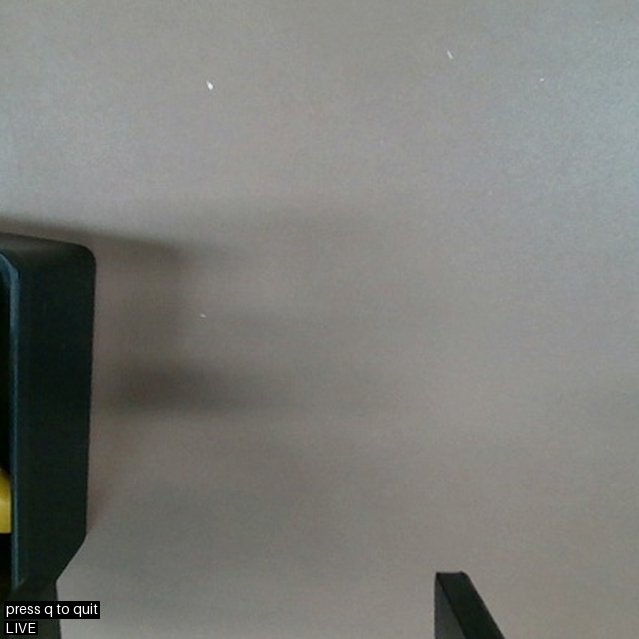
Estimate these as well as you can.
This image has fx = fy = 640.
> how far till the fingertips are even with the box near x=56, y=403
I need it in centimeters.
22
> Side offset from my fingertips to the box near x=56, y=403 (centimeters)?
left 13
